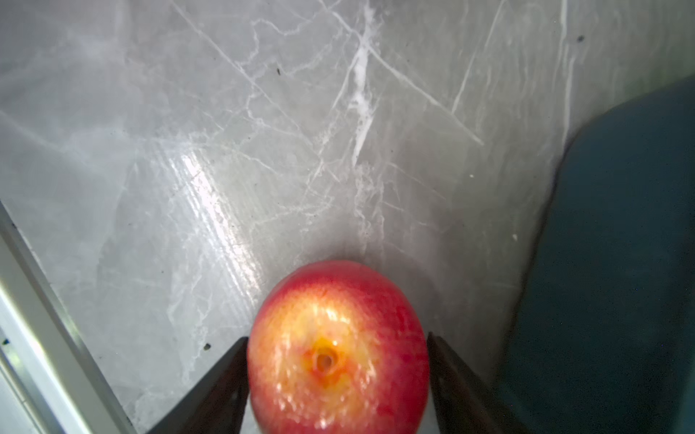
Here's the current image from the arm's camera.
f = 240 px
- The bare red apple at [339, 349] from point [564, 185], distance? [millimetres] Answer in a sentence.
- The 3D distance between the bare red apple at [339, 349] and point [564, 185] comes to 125 millimetres.
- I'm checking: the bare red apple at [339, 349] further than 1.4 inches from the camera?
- yes
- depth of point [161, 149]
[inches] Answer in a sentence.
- Seen from the camera, point [161, 149] lies at a depth of 4.4 inches.
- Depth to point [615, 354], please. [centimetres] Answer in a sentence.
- Point [615, 354] lies at roughly 7.4 centimetres from the camera.
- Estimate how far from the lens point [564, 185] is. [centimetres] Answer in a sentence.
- In this image, the depth of point [564, 185] is roughly 11.5 centimetres.
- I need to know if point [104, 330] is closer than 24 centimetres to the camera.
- yes
